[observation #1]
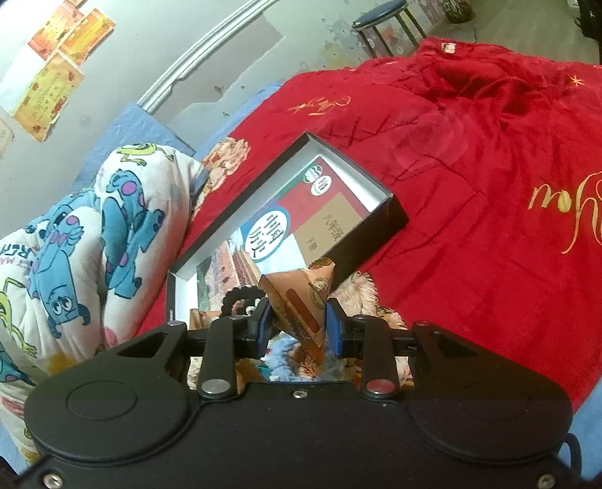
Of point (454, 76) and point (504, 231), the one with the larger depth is point (454, 76).
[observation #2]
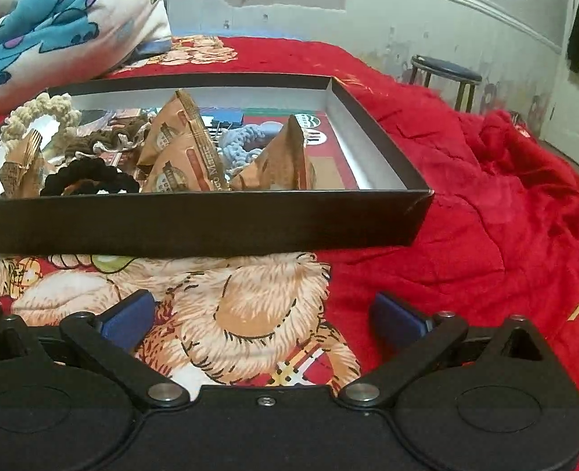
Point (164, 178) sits 16.6 centimetres from the camera.
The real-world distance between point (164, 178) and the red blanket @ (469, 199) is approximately 20.9 centimetres.
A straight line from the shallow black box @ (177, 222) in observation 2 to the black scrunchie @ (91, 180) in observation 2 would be 8.4 centimetres long.
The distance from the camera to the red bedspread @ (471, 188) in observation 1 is 20.1 centimetres.
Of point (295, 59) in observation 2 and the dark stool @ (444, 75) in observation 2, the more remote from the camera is the dark stool @ (444, 75) in observation 2.
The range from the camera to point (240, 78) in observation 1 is 115.0 centimetres.
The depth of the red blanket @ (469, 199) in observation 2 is 22.4 centimetres.
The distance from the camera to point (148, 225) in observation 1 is 50.0 centimetres.
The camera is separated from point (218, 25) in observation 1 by 99.1 centimetres.
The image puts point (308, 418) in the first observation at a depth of 4.7 centimetres.
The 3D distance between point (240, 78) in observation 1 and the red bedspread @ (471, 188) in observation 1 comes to 125.7 centimetres.
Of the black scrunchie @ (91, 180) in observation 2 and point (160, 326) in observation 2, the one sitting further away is the black scrunchie @ (91, 180) in observation 2.
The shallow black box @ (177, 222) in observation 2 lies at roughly 15.4 centimetres from the camera.
